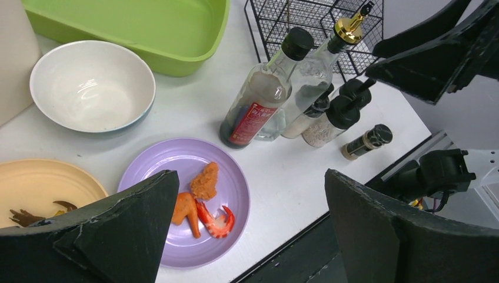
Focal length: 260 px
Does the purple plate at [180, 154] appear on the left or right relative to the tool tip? Relative to my fingers, the purple plate at [180, 154] is on my left.
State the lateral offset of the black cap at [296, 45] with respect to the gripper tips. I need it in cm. Taken left-right from the claw, the black cap at [296, 45] is located 4.7 centimetres right.
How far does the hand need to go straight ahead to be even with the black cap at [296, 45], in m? Along where the gripper points, the separation between its tips and the black cap at [296, 45] is 0.174 metres.
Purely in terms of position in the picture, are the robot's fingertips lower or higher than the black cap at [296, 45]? The robot's fingertips are lower in the picture.
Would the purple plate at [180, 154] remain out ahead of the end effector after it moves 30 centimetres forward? nope
